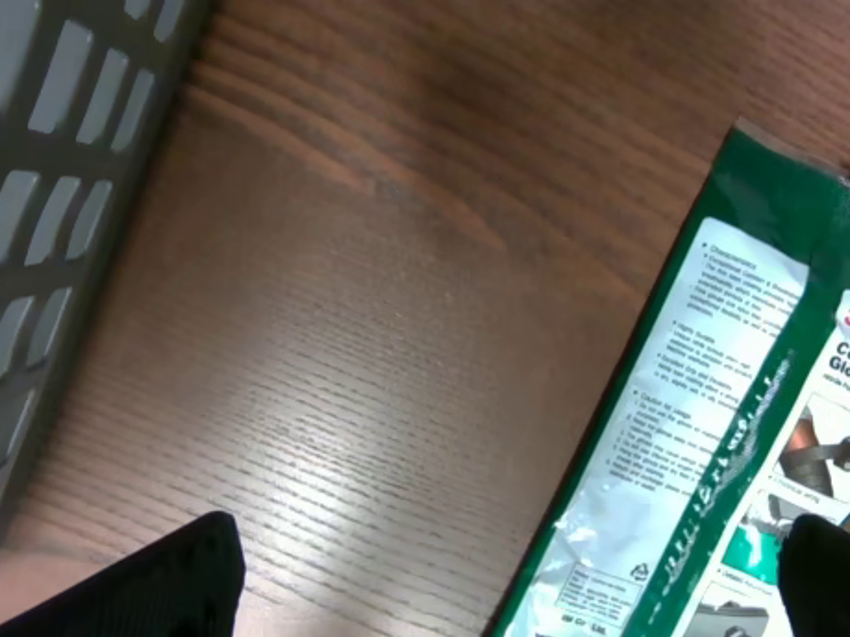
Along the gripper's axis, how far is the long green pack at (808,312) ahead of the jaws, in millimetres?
about 161 millimetres
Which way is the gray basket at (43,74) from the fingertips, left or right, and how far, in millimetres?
left by 104 millimetres
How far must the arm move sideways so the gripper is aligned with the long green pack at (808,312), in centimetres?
right by 12.8 centimetres
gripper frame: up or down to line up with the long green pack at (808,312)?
down
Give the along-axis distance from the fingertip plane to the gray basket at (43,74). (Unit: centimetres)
about 7.6 centimetres
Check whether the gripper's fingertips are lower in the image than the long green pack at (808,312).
yes
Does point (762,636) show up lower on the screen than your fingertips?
yes
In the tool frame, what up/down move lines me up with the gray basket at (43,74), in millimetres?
up by 66 millimetres
